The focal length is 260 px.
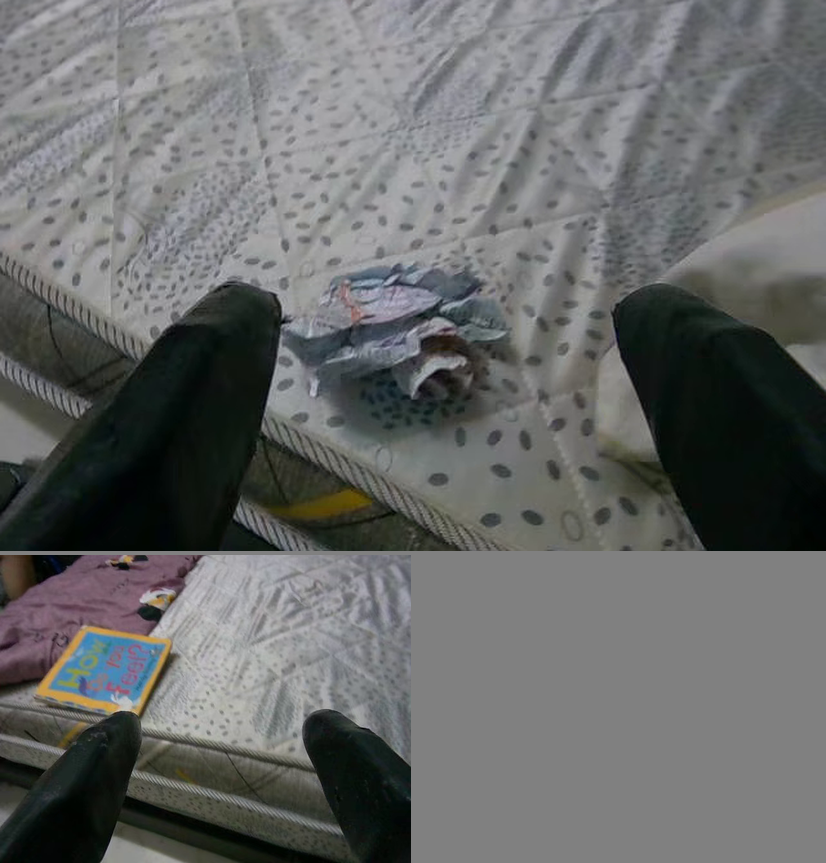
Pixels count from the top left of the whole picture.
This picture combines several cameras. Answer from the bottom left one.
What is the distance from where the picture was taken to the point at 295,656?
42.8 centimetres

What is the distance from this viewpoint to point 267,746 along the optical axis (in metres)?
0.324

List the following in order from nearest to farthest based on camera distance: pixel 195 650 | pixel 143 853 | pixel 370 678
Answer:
1. pixel 370 678
2. pixel 195 650
3. pixel 143 853

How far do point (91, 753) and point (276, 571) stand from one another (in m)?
0.733

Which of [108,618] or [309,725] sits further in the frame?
[108,618]

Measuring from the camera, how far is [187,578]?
2.334 feet

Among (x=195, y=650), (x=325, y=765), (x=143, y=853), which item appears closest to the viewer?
(x=325, y=765)

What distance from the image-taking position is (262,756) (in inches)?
12.46

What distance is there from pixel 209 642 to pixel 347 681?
0.801 feet

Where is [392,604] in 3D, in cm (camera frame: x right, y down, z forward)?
(35.6, -20.2, 49.7)

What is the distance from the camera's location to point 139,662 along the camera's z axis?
44.1cm

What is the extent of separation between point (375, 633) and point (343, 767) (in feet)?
1.532

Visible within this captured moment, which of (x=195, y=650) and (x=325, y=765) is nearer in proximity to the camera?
(x=325, y=765)

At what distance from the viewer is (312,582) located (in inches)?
23.75

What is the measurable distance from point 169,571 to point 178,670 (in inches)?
15.73

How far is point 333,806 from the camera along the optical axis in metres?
0.083

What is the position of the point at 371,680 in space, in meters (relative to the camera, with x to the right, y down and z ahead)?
(0.235, -0.041, 0.371)

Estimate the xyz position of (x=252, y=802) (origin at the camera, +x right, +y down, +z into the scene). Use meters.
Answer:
(0.060, 0.123, 0.341)

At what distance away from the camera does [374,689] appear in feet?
1.178

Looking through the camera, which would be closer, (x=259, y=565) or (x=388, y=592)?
(x=388, y=592)

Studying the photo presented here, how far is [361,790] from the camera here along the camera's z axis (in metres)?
0.066

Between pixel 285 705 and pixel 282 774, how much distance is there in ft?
0.327

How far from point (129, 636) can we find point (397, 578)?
22.79 inches
